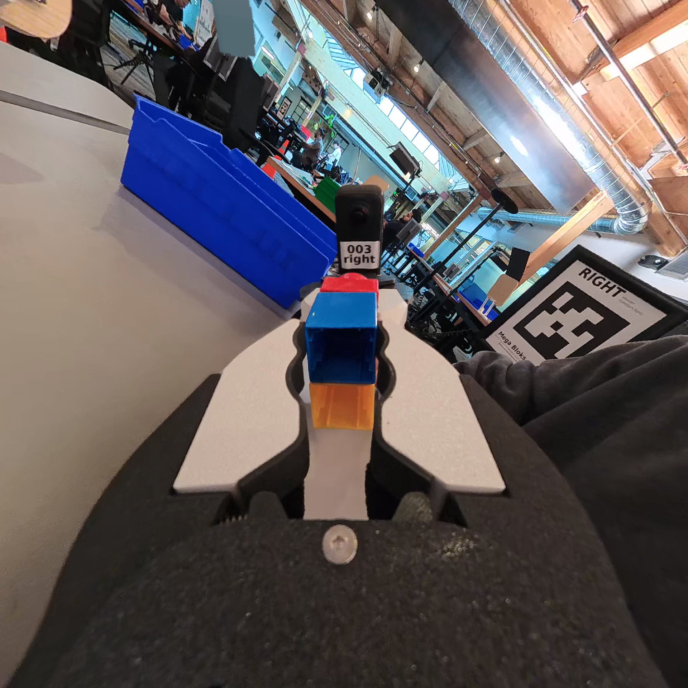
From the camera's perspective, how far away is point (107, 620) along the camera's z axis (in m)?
0.041

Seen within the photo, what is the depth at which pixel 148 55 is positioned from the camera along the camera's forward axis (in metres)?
3.444

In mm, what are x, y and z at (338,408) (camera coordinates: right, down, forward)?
(-3, 32, 143)

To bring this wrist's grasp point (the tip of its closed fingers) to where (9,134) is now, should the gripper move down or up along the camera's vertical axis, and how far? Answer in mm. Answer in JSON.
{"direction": "up", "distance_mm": 207}

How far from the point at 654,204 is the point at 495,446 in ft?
16.755

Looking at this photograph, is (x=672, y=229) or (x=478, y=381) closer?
(x=478, y=381)

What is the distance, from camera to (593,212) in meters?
3.509

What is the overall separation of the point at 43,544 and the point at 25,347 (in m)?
0.114

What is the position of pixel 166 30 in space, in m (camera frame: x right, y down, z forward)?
(-1.791, -3.158, 2.906)

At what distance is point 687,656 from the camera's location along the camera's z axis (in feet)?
0.658

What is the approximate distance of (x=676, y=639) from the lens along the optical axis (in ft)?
0.679

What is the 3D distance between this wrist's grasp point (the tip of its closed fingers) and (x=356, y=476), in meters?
0.197

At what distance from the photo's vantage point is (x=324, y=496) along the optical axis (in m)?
0.240

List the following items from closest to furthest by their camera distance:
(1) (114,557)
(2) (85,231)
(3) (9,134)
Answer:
(1) (114,557), (2) (85,231), (3) (9,134)

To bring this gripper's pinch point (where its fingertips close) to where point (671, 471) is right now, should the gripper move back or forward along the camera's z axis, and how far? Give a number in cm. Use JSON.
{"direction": "forward", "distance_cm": 12.8}

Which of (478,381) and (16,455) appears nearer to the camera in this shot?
(16,455)

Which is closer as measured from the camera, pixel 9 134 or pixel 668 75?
pixel 9 134

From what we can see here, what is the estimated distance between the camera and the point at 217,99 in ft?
9.086

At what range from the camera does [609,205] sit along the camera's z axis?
344.2 cm

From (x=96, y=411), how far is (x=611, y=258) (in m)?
5.943

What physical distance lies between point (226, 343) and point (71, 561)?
0.256 metres

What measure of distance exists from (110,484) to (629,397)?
0.475 m

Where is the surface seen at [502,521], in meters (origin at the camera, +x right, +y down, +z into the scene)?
(0.031, 0.034, 0.056)

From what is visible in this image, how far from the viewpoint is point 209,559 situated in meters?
0.047

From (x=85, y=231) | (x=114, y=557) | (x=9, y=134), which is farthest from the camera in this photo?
(x=9, y=134)

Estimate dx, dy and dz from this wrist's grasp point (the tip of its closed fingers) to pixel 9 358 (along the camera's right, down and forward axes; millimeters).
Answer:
(-189, 18, 20)

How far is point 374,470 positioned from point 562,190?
5.067 metres
